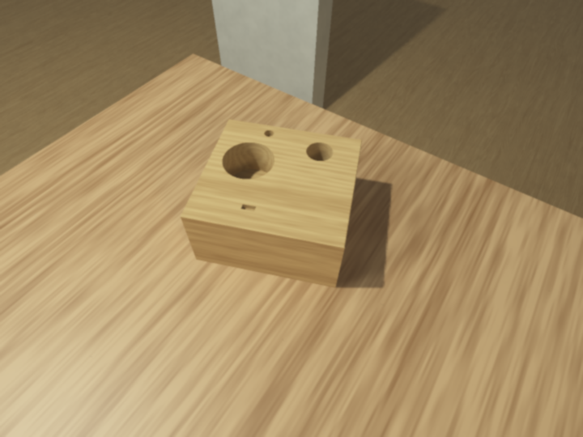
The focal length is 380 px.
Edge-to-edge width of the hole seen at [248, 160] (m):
0.045 meters
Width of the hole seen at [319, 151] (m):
0.024 meters
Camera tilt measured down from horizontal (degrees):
53 degrees
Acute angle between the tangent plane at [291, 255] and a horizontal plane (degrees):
90 degrees
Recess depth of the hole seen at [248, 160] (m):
0.034 meters
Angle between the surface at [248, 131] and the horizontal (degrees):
0 degrees
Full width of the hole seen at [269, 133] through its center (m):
0.009 meters
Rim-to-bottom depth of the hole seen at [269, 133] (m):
0.006 meters
